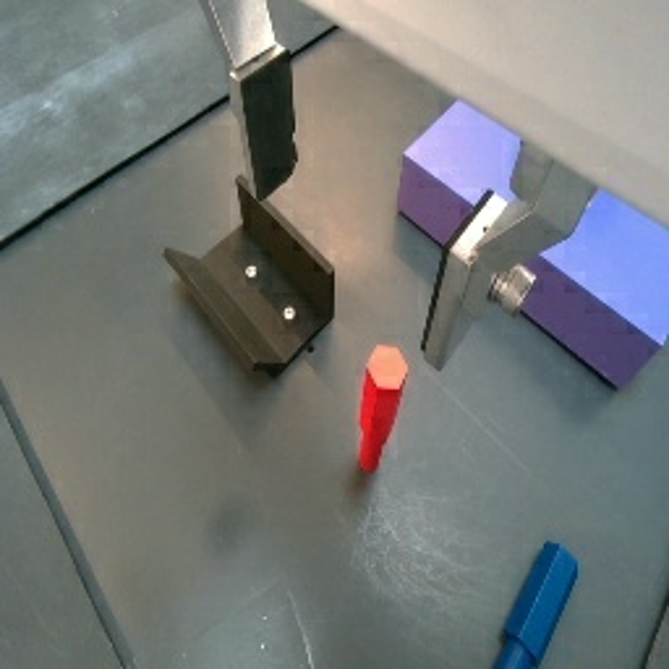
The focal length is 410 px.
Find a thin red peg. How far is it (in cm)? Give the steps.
Position in the image: (382, 411)
Edge pixels: (361, 405), (397, 412)
Size in the image = √((397 - 361)² + (412 - 405)²) = 37 px
Real size ≈ 2.2 cm
Distance from the camera = focal length × real size / size in the image = 410 × 2.2 / 37 = 24.4 cm
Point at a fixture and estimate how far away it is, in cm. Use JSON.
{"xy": [254, 283], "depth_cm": 36.6}
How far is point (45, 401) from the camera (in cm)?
32.2
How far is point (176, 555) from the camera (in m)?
0.274
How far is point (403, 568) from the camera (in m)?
0.272
